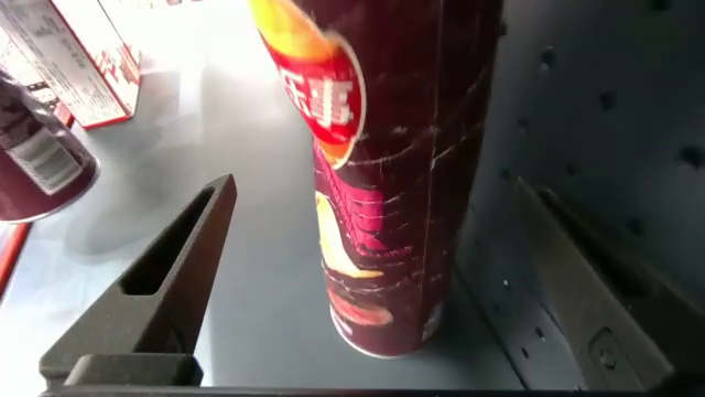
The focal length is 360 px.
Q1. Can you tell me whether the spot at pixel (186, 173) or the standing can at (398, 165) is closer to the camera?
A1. the standing can at (398, 165)

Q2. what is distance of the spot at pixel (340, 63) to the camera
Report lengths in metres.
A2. about 0.075 m

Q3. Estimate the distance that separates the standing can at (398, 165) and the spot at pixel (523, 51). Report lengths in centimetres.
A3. about 5.7 cm

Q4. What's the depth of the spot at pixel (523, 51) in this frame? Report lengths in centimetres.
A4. about 11.0 cm

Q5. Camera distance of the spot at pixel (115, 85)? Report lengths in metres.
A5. about 0.340 m

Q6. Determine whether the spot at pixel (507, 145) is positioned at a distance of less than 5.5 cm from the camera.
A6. no

